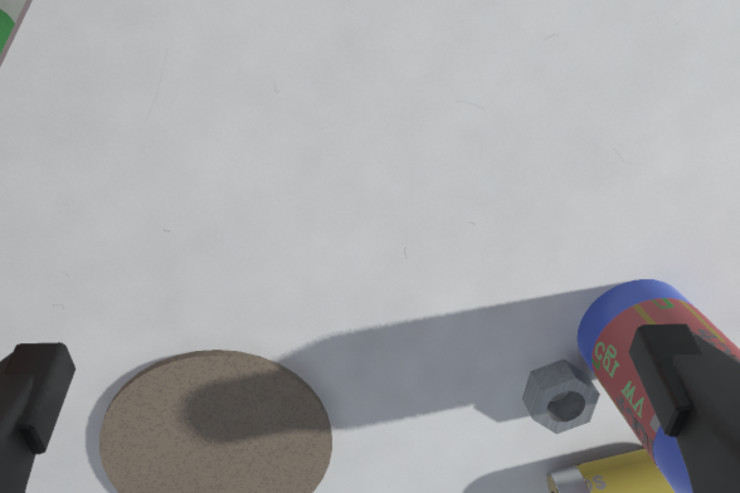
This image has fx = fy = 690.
How far off are the gripper fingertips from the coaster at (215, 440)?
Answer: 18.3 cm.
How far off are the gripper fingertips from the bottle?
Answer: 16.4 cm.
How far off are the gripper fingertips from the battery?
Answer: 22.4 cm.
How far off are the gripper fingertips from the nut?
Answer: 20.1 cm.
How far off are the gripper fingertips from the surface at (258, 478)?
Answer: 19.7 cm.
